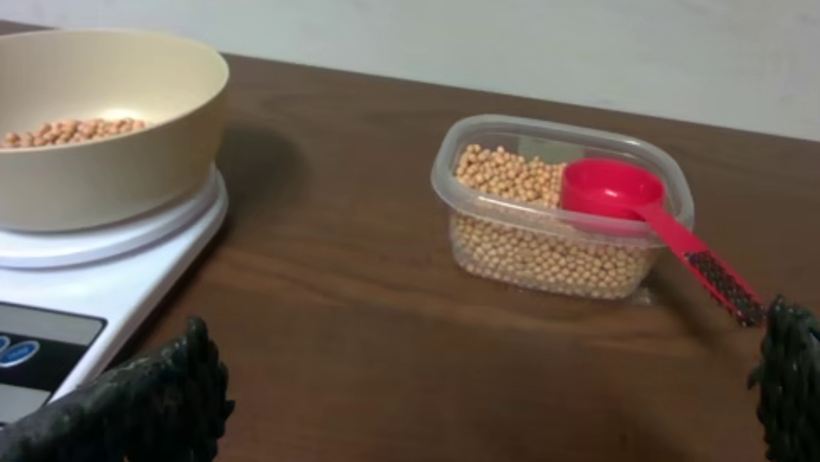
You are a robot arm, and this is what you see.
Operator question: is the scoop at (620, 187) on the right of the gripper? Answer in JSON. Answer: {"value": true}
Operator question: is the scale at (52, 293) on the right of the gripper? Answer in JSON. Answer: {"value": false}
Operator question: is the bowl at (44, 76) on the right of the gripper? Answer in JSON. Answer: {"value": false}
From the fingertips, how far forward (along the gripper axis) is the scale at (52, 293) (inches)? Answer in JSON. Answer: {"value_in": 6.0}
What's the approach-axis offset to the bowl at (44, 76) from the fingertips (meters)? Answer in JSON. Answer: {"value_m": 0.275}
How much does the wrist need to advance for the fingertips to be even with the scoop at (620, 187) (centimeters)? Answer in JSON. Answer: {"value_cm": 25.2}
